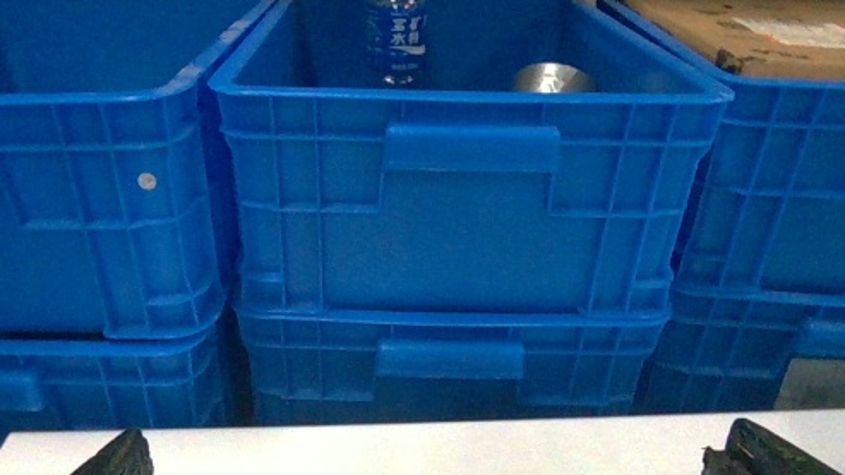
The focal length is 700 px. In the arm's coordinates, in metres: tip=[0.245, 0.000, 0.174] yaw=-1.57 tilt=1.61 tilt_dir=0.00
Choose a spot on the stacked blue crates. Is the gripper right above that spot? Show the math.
Stacked blue crates: at (465, 180)
Spot straight below the gripper: below the image
Offset right in the image ≈ 0.048 m
Offset up in the image ≈ 0.330 m
Image right, in the arm's axes = (cos(yaw), sin(yaw)) = (cos(-1.57), sin(-1.57)) = (0.001, -1.000)
Image up, in the arm's axes = (-sin(yaw), cos(yaw)) = (1.000, 0.001)
Move = offset right * image right + offset up * image up = 0.048 * (0.001, -1.000) + 0.330 * (1.000, 0.001) = (0.330, -0.048) m
New position = tip + move = (0.245, 0.000) + (0.330, -0.048) = (0.575, -0.048) m
Distance to move = sqrt(0.330^2 + (-0.048)^2) = 0.333 m
Lined up (within 0.02 m)? 0.333 >= 0.02, so no
